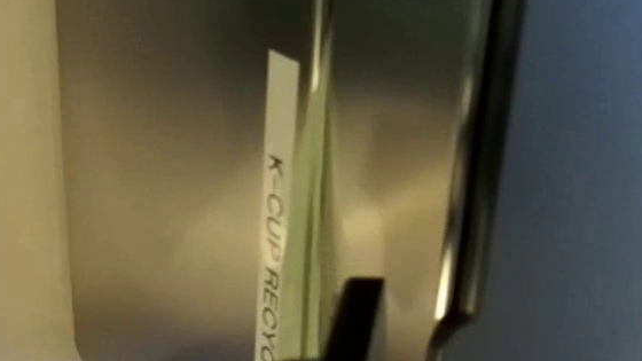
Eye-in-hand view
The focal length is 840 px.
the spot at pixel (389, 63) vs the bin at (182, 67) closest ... spot at pixel (389, 63)
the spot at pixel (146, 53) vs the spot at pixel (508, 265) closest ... spot at pixel (508, 265)
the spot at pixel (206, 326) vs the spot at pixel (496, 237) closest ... spot at pixel (496, 237)
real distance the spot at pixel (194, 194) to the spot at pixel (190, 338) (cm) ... 4.8
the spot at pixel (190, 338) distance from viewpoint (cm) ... 26.3
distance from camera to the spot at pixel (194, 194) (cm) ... 24.6
